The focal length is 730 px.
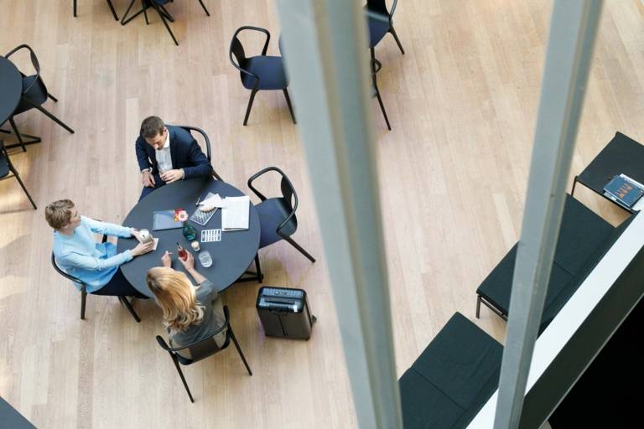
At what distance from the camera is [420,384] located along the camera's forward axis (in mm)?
4559

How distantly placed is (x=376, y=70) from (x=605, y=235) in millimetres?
2665

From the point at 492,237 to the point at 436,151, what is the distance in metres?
0.94

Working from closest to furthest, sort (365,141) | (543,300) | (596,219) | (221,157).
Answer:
(365,141), (543,300), (596,219), (221,157)

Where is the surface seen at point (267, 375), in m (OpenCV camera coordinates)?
(-0.40, 1.18, 5.30)

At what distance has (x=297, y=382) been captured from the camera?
17.2ft

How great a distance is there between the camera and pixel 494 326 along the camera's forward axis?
532 centimetres

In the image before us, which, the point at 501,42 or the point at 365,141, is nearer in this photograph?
the point at 365,141

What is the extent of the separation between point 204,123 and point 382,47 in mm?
1847

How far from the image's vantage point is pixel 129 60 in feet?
23.4

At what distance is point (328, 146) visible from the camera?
2.60ft

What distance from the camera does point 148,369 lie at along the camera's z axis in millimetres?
5430

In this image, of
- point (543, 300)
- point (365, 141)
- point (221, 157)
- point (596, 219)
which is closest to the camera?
point (365, 141)

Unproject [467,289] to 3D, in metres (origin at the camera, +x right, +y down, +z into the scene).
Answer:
(1.10, 0.57, 5.50)

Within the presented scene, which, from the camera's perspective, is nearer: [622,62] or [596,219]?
[596,219]

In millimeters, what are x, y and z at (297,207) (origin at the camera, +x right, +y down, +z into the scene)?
(-192, -55, 5641)

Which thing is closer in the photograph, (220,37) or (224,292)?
(224,292)

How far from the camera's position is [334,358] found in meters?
5.32

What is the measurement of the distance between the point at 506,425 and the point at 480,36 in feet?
17.7

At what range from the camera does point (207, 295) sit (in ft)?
15.4

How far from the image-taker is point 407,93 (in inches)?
258

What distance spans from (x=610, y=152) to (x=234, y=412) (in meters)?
3.40

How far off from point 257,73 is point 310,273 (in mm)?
1860
